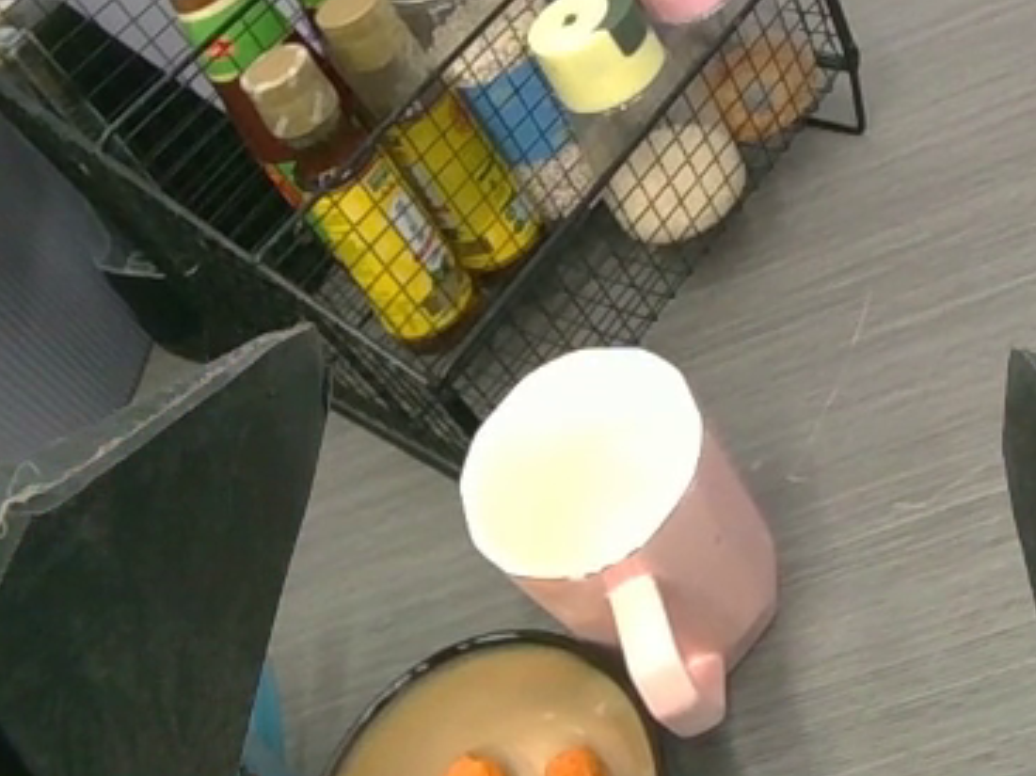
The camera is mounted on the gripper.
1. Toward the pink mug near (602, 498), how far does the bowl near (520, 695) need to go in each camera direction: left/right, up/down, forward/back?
right: 0.031m, then up: 0.076m, then back: 0.042m
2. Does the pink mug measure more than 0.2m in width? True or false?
false
